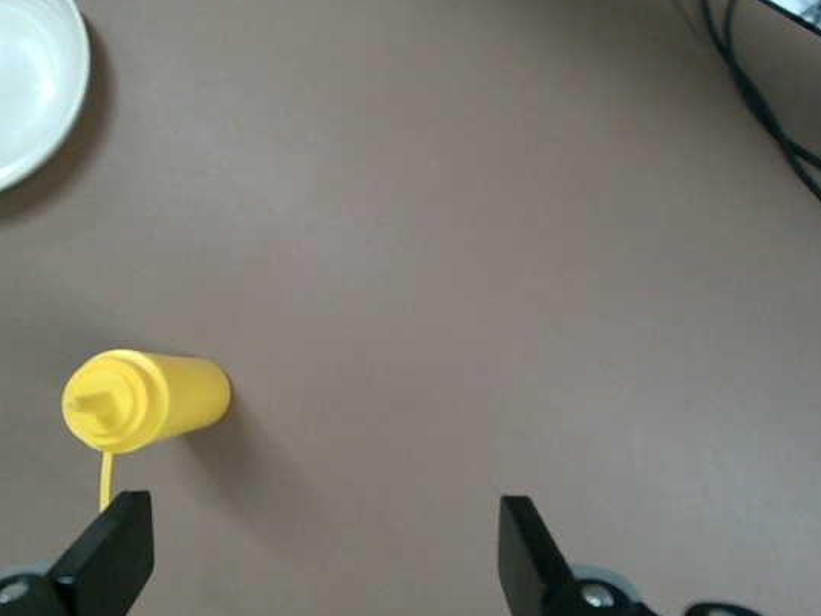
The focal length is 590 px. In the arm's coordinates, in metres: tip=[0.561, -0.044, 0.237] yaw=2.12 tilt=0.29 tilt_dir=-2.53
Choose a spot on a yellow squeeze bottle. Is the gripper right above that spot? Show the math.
Yellow squeeze bottle: at (129, 400)
Spot straight below the gripper: (358, 440)
Error right in the picture ≈ -0.096 m
Error up in the picture ≈ 0.029 m
Picture right, in the arm's axes = (cos(yaw), sin(yaw)) = (cos(2.12), sin(2.12)) = (-0.522, 0.853)
Picture up, in the arm's axes = (-sin(yaw), cos(yaw)) = (-0.853, -0.522)
Move = error right × picture right + error up × picture up = -0.096 × (-0.522, 0.853) + 0.029 × (-0.853, -0.522) = (0.025, -0.097) m
New position = tip + move = (0.561, -0.044) + (0.025, -0.097) = (0.586, -0.141) m
Length of the move = √(0.025² + (-0.097)²) = 0.100 m
Lined up (within 0.02 m)? 0.100 ≥ 0.02, so no
